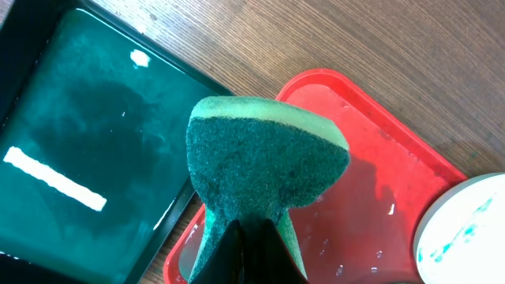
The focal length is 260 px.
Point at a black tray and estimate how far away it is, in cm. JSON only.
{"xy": [44, 22], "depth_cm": 21.2}
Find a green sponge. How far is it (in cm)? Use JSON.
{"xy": [269, 150], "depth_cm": 9.4}
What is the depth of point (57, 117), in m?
0.24
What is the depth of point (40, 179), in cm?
24.7
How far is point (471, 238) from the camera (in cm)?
32.6
